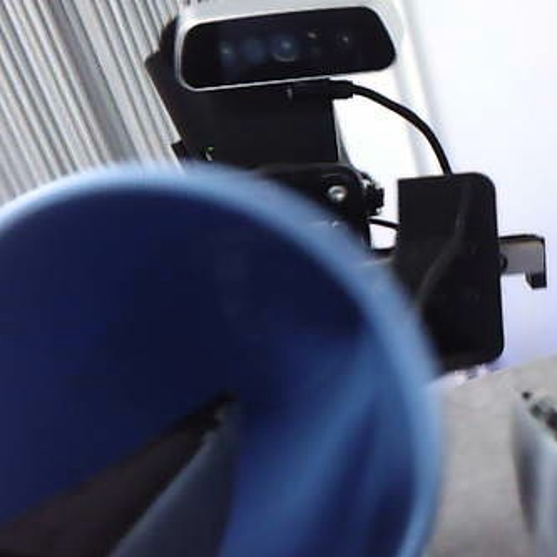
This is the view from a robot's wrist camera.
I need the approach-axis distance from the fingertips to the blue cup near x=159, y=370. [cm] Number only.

2.6

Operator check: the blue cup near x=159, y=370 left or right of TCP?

left

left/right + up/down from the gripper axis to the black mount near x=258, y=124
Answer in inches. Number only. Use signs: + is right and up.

[-1.7, 0.9]

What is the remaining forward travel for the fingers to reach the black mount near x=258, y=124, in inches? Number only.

5.7

